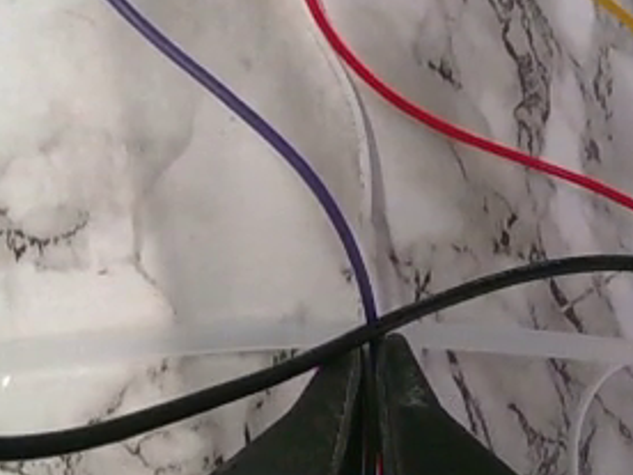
How far off is the spot at pixel (111, 310) from the spot at pixel (381, 221), in inches? Roughly is fine. Answer in JSON.
Answer: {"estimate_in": 2}
Identify whichever of the spot at pixel (560, 262) and the spot at pixel (111, 310) lies farther from the camera. Answer in JSON.
Answer: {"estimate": "spot at pixel (560, 262)"}
At what distance from the camera does the spot at pixel (381, 221) appear, in inches? Roughly is fine. Answer in JSON.
Answer: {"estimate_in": 7}
Estimate how far the spot at pixel (487, 131) lies from the spot at pixel (308, 283) in the physical scene. [inches] Roughly is fine. Answer in JSON.
Answer: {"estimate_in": 2}
Could you estimate how far the spot at pixel (308, 283) is from the camera, in inches? Roughly is fine. Answer in JSON.
Answer: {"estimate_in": 6}
Is the spot at pixel (28, 30) out past 8 inches from the camera? Answer in JSON.
Answer: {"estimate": false}
How far is the spot at pixel (560, 262) away from the spot at pixel (90, 24), in inches? Roughly is fine. Answer in JSON.
Answer: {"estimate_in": 4}
